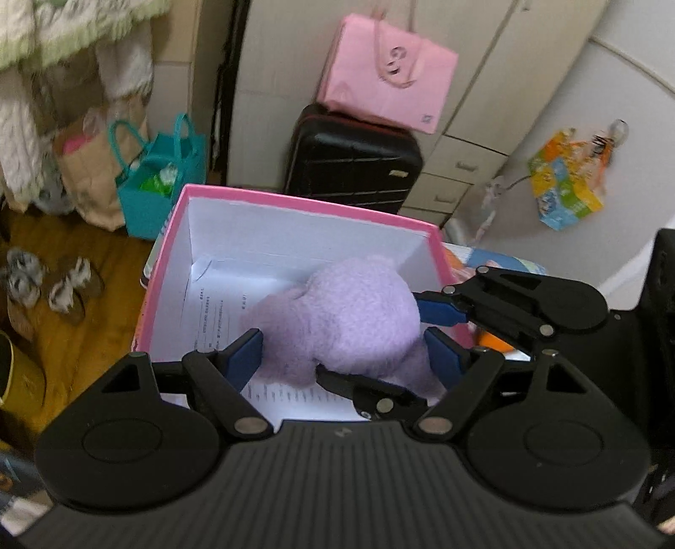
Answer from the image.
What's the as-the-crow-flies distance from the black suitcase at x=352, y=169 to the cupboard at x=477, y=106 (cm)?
52.5cm
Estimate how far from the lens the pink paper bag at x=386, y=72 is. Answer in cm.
68.9cm
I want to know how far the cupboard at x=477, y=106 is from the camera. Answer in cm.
90.3cm
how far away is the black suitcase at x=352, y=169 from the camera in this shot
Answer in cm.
80.3cm
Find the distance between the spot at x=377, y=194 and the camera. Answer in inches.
34.5in
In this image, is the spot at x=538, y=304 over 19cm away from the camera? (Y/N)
N
